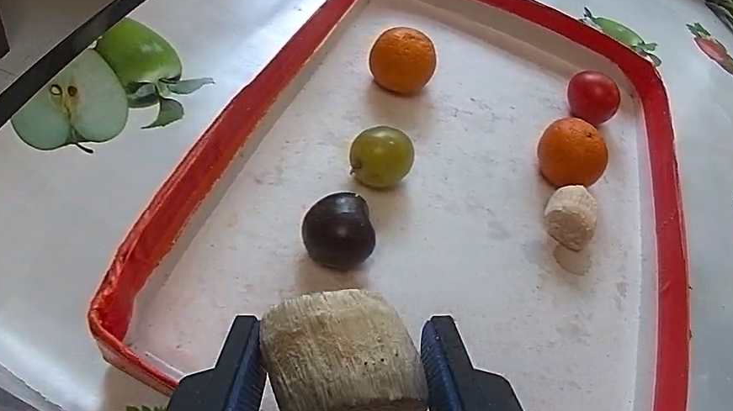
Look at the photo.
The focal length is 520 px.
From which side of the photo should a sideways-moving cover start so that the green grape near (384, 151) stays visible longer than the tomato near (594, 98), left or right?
right
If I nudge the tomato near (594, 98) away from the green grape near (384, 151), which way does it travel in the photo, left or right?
right
